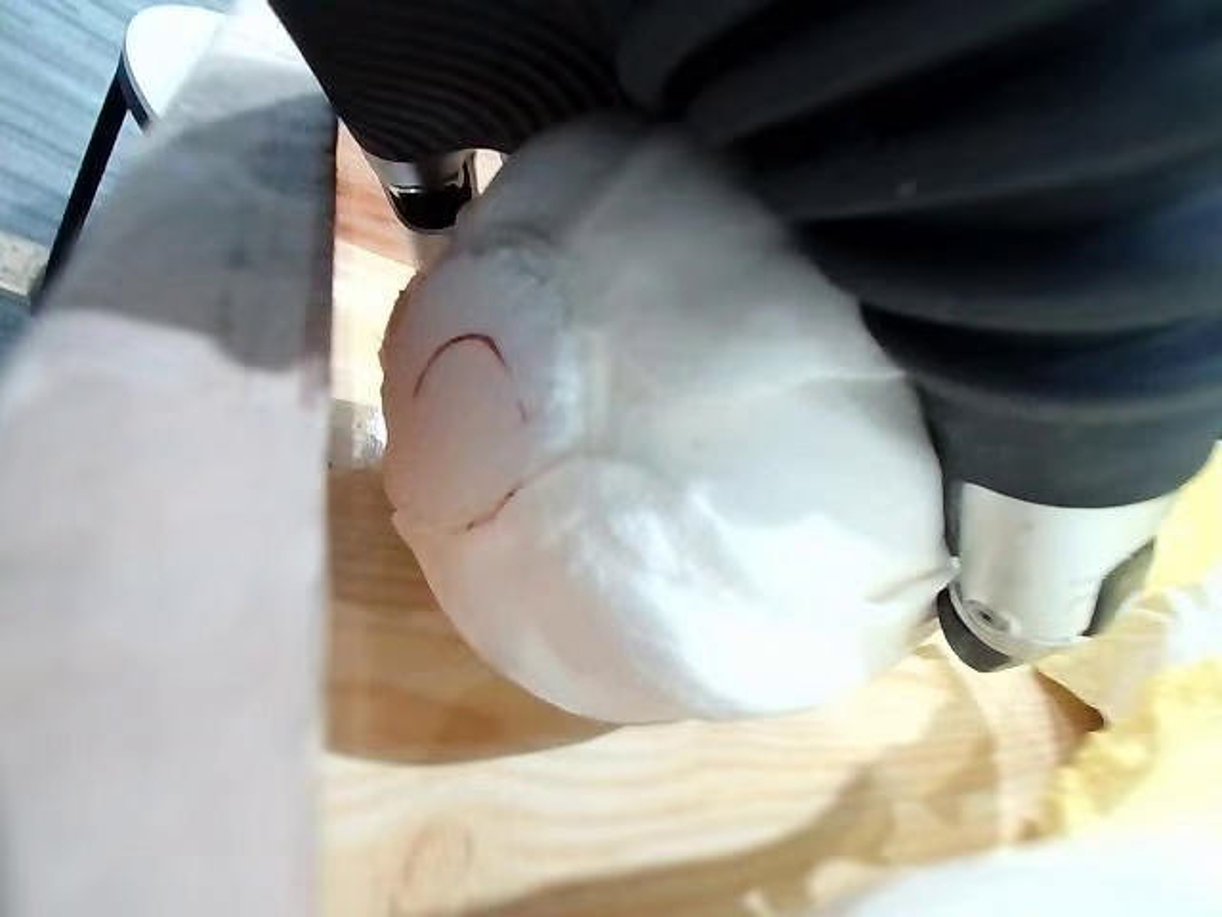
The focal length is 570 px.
<question>To grasp the napa cabbage seen at (650, 440), what opening width is needed?
(A) 5 centimetres (B) 8 centimetres (C) 15 centimetres</question>
<answer>(B) 8 centimetres</answer>
